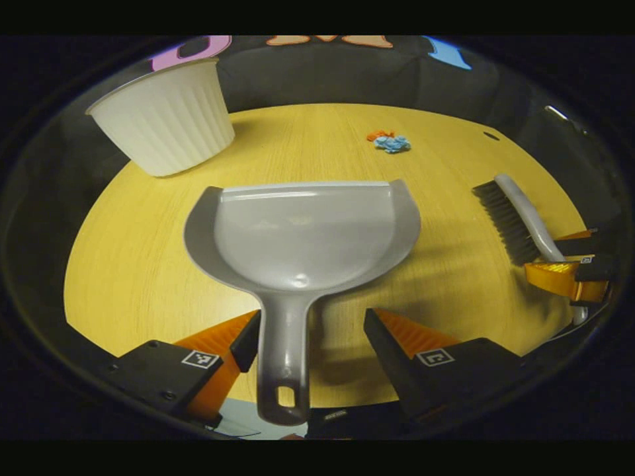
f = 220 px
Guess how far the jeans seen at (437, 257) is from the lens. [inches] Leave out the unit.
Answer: Jeans not visible.
The spot at (177, 235) is less than 5 inches from camera, true? Answer yes or no.
Answer: No.
Estimate depth: the spot at (449, 216). [inches] Leave out the unit.
Answer: 7.9
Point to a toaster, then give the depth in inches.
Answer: No toaster in this image.
